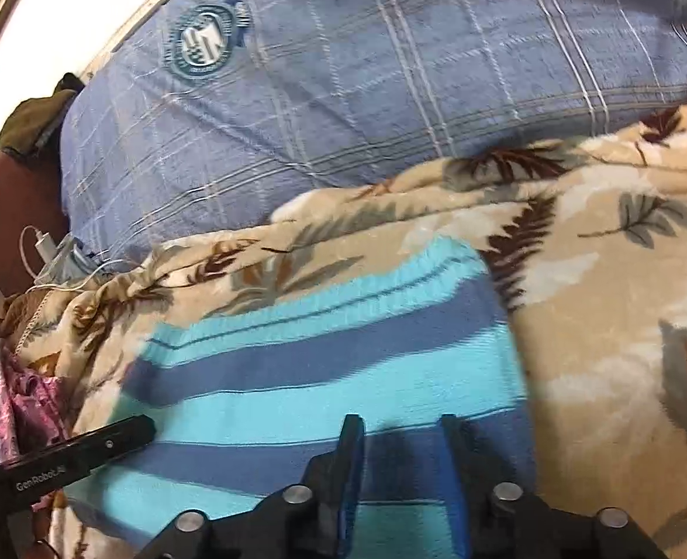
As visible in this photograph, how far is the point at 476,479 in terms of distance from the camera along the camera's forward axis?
7.6 centimetres

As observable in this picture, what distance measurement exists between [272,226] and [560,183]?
30.3 cm

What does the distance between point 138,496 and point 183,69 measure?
1.583 feet

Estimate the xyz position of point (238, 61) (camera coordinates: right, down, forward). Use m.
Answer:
(-0.133, -0.265, 0.364)

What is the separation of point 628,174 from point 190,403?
1.212ft

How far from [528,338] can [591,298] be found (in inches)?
1.73

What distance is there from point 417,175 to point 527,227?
124 millimetres

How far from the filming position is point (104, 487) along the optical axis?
0.558 ft

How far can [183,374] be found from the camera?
0.781ft

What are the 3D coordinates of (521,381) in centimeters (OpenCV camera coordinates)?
(6.6, 3.7, 11.7)

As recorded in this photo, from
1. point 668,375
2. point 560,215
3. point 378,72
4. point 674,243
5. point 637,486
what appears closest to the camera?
point 637,486

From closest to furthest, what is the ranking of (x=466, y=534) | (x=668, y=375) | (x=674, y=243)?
(x=466, y=534) < (x=668, y=375) < (x=674, y=243)

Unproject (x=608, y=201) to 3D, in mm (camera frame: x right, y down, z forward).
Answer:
(194, -67, 210)

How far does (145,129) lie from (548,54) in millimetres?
519

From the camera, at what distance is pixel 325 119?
0.356 m

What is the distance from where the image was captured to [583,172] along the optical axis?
0.241m

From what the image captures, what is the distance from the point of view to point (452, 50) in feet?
0.929

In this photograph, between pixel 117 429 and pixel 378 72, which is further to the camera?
pixel 378 72

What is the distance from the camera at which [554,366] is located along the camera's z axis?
139 millimetres

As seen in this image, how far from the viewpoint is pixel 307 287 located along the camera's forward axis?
0.308 meters

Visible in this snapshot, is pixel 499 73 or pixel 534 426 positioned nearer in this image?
pixel 534 426

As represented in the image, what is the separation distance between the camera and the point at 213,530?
2.58 inches

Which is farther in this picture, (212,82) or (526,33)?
(212,82)
